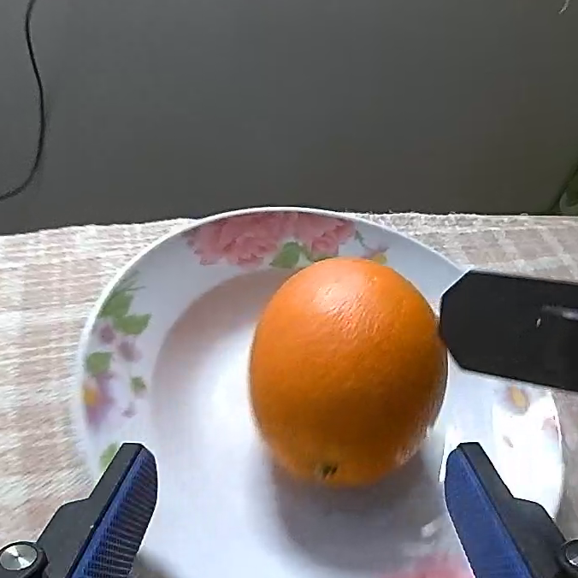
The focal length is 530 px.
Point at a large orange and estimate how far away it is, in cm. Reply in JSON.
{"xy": [346, 368], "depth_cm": 14.1}
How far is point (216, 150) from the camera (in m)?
0.555
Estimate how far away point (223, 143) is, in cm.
55.2
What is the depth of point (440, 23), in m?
0.513
